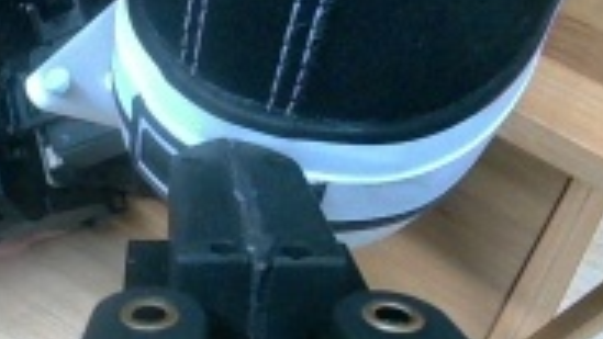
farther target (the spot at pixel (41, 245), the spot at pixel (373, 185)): the spot at pixel (41, 245)
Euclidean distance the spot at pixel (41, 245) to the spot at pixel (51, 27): 13 cm
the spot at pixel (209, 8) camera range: 13 cm
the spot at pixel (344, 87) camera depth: 13 cm
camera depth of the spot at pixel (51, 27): 24 cm
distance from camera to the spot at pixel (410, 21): 12 cm
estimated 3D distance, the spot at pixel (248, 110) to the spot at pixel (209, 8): 2 cm
